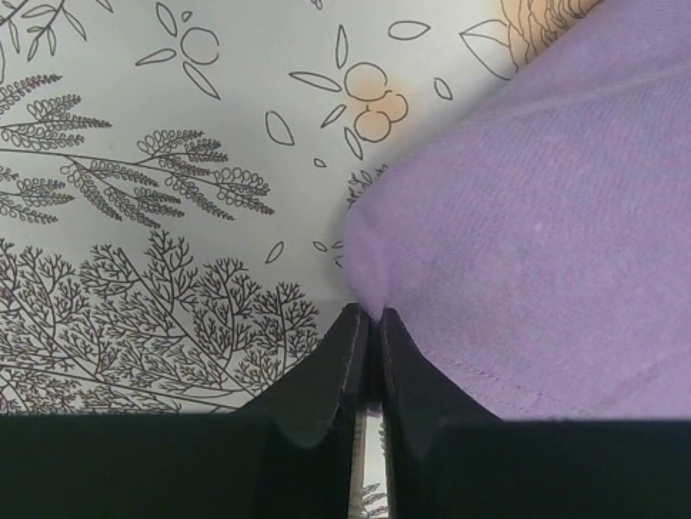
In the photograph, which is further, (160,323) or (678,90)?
(160,323)

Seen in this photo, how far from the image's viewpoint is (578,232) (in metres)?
0.13

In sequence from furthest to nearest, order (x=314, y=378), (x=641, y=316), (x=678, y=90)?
(x=641, y=316) → (x=678, y=90) → (x=314, y=378)

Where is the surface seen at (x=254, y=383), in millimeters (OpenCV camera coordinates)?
(-26, 36, 163)

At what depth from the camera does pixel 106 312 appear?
15.4cm

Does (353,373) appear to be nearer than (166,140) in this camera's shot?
Yes

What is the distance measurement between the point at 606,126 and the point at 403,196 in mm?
49

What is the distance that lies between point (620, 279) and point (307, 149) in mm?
85

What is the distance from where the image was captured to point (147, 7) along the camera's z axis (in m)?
0.12

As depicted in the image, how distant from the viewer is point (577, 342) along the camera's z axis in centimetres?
14.8

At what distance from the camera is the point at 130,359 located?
160 millimetres

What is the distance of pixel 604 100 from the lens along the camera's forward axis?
120 millimetres

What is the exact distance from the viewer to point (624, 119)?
12.2cm

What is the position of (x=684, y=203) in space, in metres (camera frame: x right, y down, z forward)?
(0.083, -0.014, 0.131)

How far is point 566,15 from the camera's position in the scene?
116 millimetres

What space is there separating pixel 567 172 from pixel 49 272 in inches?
5.20

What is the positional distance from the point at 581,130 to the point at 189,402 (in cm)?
12.9

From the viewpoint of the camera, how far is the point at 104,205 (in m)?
0.14

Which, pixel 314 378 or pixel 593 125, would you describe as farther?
pixel 593 125

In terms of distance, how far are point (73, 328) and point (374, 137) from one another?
97 mm

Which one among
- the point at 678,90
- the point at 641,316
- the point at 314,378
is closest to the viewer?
the point at 314,378

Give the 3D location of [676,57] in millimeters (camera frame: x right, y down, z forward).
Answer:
(72, -44, 116)

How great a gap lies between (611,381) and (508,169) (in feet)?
0.24
